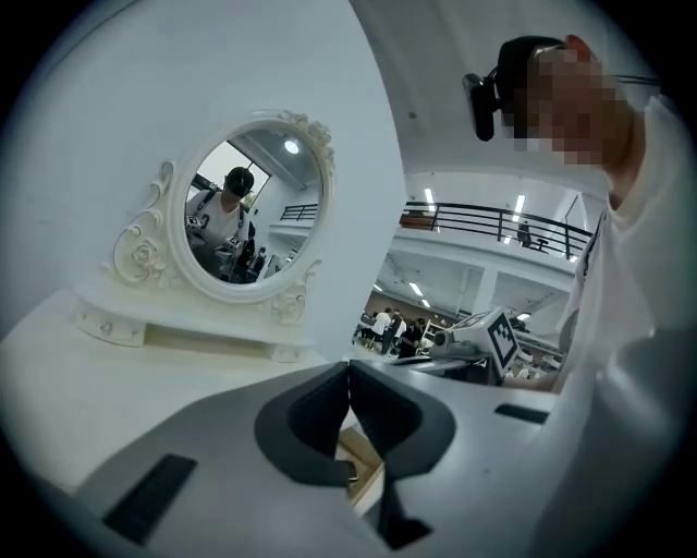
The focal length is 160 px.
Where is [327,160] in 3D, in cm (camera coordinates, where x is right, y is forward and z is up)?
(-8.0, 56.1, 46.7)

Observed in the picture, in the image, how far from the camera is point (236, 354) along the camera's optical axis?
1.416ft

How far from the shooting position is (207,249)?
396mm

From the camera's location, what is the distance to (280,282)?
1.907 feet

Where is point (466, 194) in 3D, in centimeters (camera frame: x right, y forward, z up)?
(319.4, 356.1, 229.0)

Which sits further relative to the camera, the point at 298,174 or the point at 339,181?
the point at 339,181

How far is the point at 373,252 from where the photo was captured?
1038mm

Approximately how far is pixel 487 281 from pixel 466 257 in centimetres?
51.1

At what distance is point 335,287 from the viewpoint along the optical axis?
840 mm

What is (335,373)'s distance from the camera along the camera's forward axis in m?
0.089

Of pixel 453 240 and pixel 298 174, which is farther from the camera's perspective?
pixel 453 240

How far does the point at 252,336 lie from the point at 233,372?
114mm

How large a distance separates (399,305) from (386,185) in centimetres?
472.7

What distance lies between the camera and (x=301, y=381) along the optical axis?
7.6cm

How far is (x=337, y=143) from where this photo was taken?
57.5 cm

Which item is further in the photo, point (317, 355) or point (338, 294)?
point (338, 294)

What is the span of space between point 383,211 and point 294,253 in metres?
0.678
